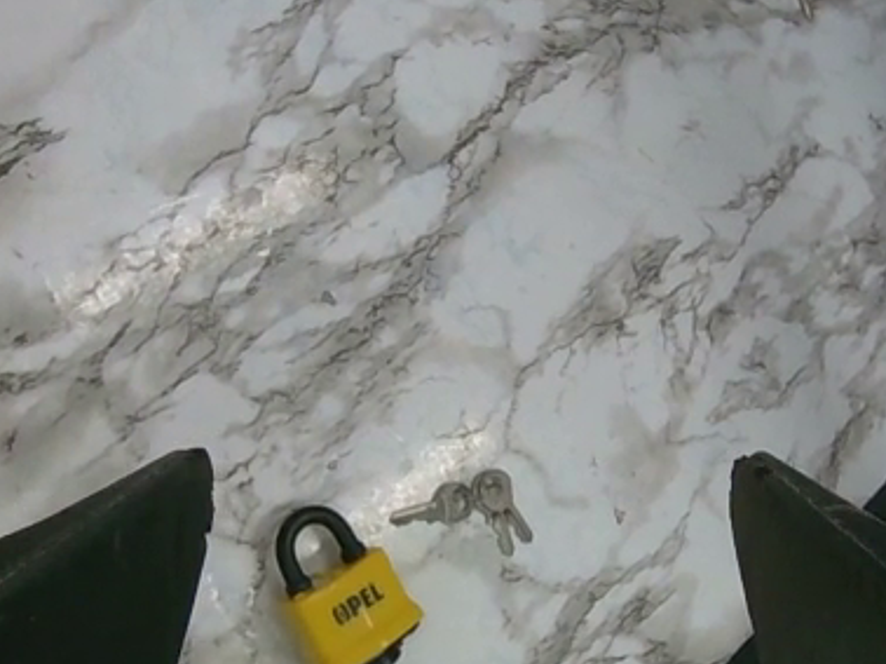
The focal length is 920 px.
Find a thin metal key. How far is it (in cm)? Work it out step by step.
Location: (493, 486)
Edges: (485, 473), (514, 544)
Apparent size = sqrt((514 - 485)**2 + (544 - 473)**2) = 77 px
True size ~ 3.7 cm
Distance = focal length * true size / apparent size = 920 * 3.7 / 77 = 44.2 cm
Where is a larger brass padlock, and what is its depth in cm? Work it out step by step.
Location: (352, 615)
Edges: (291, 621), (389, 561)
Apparent size = sqrt((389 - 291)**2 + (621 - 561)**2) = 115 px
True size ~ 4.4 cm
Distance = focal length * true size / apparent size = 920 * 4.4 / 115 = 35.2 cm
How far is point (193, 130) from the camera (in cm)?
36.5
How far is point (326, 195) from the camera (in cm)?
39.3
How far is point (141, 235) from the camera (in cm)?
35.0
